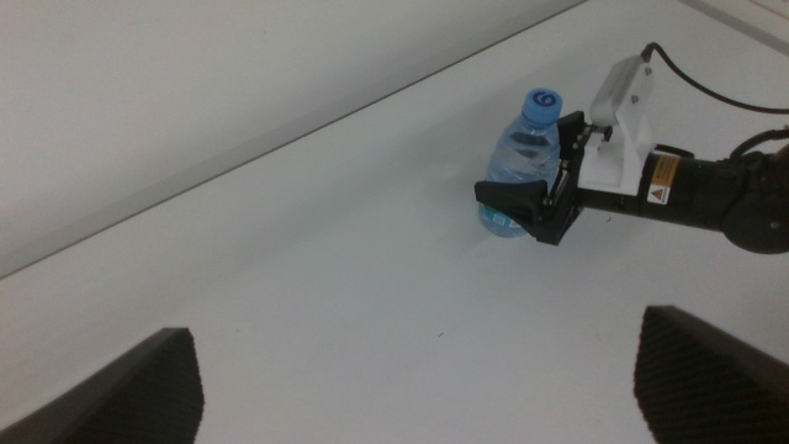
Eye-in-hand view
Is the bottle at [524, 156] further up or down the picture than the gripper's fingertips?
Up.
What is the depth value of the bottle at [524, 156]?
About 49.8 cm.
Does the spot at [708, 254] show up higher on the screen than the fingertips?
Yes.
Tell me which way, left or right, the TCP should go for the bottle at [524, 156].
Right.
